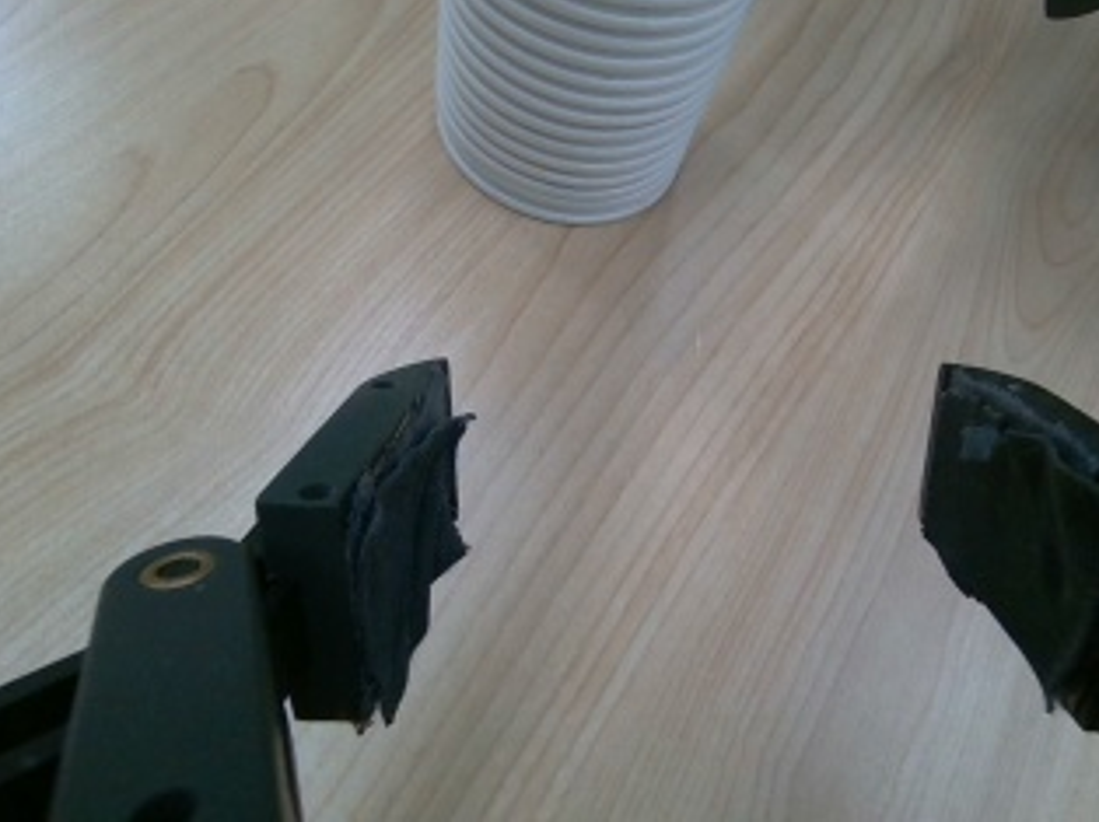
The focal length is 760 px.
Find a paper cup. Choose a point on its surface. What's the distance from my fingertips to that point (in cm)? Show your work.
Where the fingertips would meet: at (680, 453), depth ≈ 11.4 cm
Paper cup: at (575, 61), depth ≈ 16.1 cm
Forward = object depth − fingertip depth = 16.1 − 11.4 = 4.7 cm
Right of the fingertips ≈ -1.8 cm
Down from the fingertips ≈ -8.0 cm
Distance = √(forward² + right² + down²) = √(4.7² + (-1.8)² + (-8.0)²) = 9.5 cm
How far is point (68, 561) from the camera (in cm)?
15.0
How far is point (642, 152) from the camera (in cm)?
19.0
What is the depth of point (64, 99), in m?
0.19
